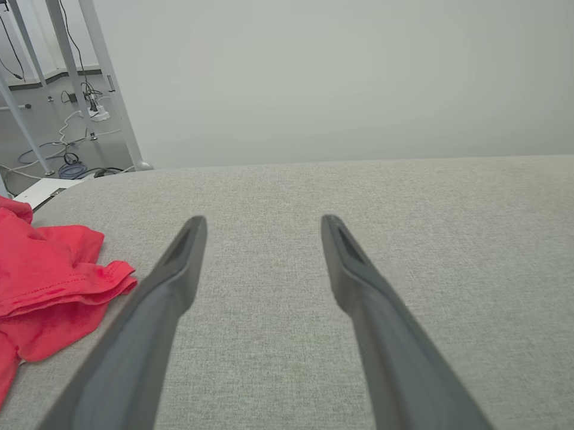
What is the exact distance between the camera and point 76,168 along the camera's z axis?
117.3 centimetres

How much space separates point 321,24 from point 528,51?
15.85 inches

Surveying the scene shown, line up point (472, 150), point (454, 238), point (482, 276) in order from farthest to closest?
point (472, 150) > point (454, 238) > point (482, 276)

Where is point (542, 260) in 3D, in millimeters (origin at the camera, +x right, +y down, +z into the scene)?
(240, 43, 297)

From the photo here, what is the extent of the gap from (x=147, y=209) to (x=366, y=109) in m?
0.50

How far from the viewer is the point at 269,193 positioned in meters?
0.38

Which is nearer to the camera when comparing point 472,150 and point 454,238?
point 454,238

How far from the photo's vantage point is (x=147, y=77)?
581mm

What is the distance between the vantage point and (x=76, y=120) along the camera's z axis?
5.361 feet

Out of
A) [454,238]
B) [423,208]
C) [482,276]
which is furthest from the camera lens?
[423,208]

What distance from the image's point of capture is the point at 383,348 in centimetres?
6.5

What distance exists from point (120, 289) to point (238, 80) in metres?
0.50

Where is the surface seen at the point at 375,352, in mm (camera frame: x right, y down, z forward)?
(19, 30, 67)

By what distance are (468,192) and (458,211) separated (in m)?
0.05

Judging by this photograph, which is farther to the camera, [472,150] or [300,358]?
[472,150]

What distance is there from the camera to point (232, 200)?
37.1 centimetres

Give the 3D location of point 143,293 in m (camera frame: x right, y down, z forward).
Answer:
(-0.036, 0.020, 0.070)

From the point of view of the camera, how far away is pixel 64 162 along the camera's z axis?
122.1cm

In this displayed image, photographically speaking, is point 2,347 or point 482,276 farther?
point 482,276

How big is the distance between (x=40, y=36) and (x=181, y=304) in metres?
3.14

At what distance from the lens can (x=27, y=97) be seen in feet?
6.54

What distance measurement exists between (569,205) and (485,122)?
37.3 cm

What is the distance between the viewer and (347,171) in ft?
1.46
